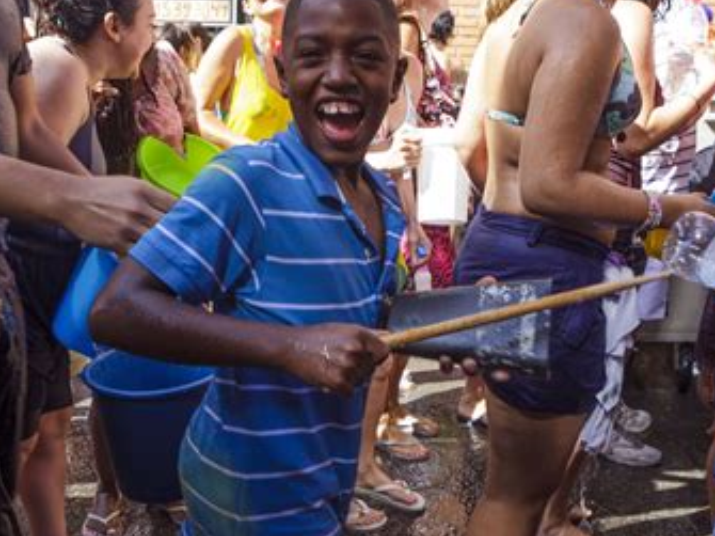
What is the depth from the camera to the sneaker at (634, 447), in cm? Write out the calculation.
Edge pixels: (608, 439), (658, 464)
Physical span across the line of sight ≈ 26.4 cm
Span in the image = √((658 − 608)² + (464 − 439)²) = 56 px
Focal length ≈ 860 px
Depth = focal length × physical span / span in the image = 860 × 26.4 / 56 = 405.4 cm
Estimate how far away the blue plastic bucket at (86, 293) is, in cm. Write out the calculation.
Edge pixels: (94, 246), (72, 351)
Physical span across the line of sight ≈ 29.0 cm
Span in the image = √((94 − 72)² + (351 − 246)²) = 107 px
Depth = focal length × physical span / span in the image = 860 × 29.0 / 107 = 233.1 cm
